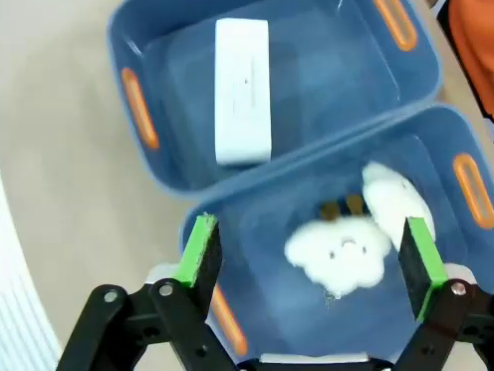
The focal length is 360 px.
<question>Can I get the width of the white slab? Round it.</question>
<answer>5 centimetres</answer>
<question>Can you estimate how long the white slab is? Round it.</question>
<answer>13 centimetres</answer>
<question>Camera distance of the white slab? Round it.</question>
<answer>30 centimetres</answer>
